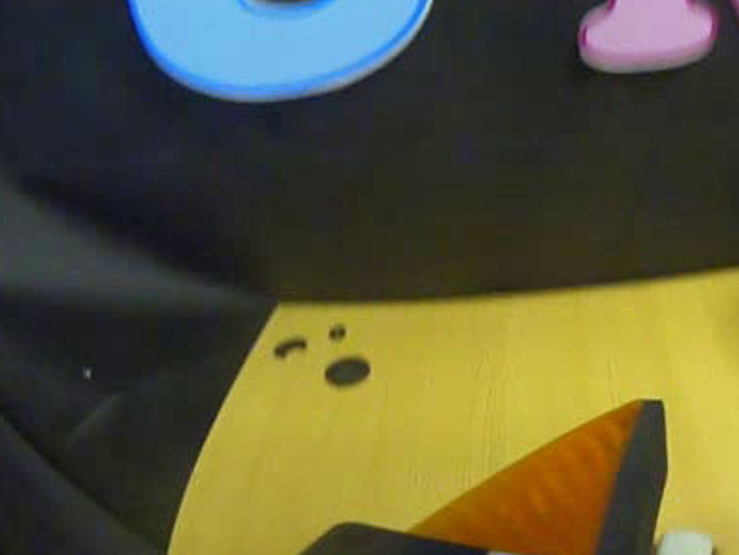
Can you tell if the spot at pixel (312, 31) is closer to the camera than the spot at pixel (716, 249)? Reply YES or NO. Answer: YES
Let me check the distance from the spot at pixel (391, 417) to the spot at pixel (312, 31). Report lengths in cm. Use a full sentence. Answer: The direct distance between the spot at pixel (391, 417) and the spot at pixel (312, 31) works out to 32.0 cm.
Where along the depth axis is the spot at pixel (360, 89), counting from the camera (cm)? Use a full sentence. Answer: The spot at pixel (360, 89) has a depth from the camera of 40.9 cm.
